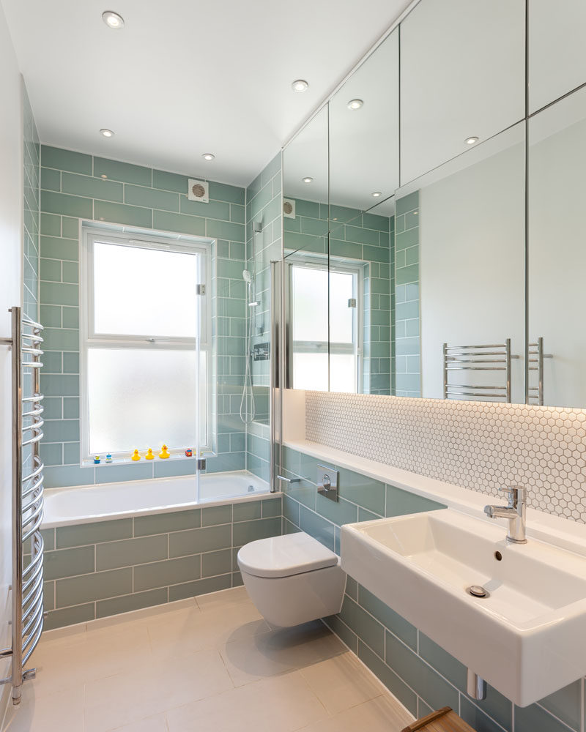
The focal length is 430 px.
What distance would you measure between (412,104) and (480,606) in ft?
6.17

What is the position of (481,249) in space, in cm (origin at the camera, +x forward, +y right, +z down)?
(151, 66, -41)

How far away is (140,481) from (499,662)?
2940 millimetres

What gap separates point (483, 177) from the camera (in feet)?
4.93

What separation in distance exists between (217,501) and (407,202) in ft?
7.00

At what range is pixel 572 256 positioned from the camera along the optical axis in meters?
1.23

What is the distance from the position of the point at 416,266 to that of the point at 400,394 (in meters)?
0.56

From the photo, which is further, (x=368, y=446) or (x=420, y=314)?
(x=368, y=446)

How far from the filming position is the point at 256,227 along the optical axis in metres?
3.36

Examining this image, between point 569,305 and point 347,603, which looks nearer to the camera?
point 569,305

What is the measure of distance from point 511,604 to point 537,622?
39 cm

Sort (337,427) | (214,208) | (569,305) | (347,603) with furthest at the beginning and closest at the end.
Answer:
1. (214,208)
2. (337,427)
3. (347,603)
4. (569,305)

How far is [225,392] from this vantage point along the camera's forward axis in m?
3.03

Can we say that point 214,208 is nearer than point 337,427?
No

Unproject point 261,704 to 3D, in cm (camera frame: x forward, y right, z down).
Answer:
(187, -14, 147)

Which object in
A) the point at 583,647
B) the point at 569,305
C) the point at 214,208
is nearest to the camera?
the point at 583,647

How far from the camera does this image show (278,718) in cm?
179

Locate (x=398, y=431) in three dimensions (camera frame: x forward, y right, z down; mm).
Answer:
(2221, 542, 338)

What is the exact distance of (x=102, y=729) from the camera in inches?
68.7

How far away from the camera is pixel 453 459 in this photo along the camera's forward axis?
73.9 inches

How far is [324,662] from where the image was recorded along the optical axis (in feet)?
7.02

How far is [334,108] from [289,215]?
696 mm

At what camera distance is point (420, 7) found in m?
1.79
